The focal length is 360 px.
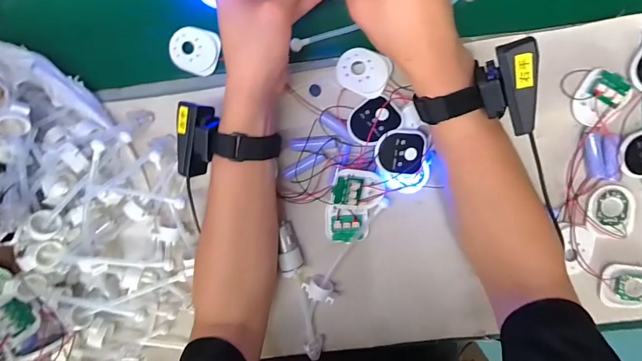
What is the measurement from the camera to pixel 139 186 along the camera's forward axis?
42.1 cm

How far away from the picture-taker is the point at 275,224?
37.6 centimetres

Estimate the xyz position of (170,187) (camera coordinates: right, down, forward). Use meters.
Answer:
(-0.175, 0.009, 0.415)

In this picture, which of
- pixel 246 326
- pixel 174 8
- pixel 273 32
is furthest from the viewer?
pixel 174 8

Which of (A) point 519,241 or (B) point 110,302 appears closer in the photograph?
(A) point 519,241

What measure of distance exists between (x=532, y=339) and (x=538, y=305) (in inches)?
1.27

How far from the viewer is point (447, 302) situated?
0.421 m

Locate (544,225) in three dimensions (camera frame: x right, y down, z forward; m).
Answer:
(0.205, 0.041, 0.327)

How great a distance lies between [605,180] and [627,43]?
5.76 inches

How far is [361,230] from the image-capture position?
41.0 cm

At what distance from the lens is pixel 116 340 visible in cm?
44.2

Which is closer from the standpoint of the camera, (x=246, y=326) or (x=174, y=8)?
(x=246, y=326)

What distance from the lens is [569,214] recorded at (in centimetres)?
40.0

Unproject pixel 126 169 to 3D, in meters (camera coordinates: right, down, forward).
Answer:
(-0.219, -0.013, 0.402)

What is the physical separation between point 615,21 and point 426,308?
373 millimetres

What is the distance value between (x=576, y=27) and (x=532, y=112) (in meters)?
0.186

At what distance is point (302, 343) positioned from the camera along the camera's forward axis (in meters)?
0.427

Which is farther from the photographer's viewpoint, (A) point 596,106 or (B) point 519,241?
(A) point 596,106

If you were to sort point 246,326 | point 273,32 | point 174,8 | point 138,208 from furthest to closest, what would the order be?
1. point 174,8
2. point 138,208
3. point 246,326
4. point 273,32

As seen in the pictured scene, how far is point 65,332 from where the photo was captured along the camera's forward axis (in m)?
0.377

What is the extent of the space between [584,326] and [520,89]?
0.209 m

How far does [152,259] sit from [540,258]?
40.9 centimetres

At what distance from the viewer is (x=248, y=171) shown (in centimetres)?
33.4
